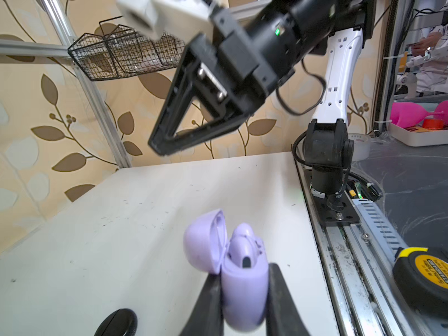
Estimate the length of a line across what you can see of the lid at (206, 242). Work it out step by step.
Physical size ≈ 2.0 cm
Opposite edges: (183, 247), (228, 239)
Apparent size = √((228 - 183)² + (247 - 239)²) = 46 px
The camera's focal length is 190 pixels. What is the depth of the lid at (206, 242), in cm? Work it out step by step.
Depth = focal length · physical size / apparent size = 190 · 2.0 / 46 = 8.3 cm
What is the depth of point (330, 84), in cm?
36.0
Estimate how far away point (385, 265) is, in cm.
26.9
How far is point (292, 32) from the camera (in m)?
0.16
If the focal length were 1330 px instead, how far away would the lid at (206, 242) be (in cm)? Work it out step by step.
Depth = focal length · physical size / apparent size = 1330 · 2.0 / 46 = 57.8 cm
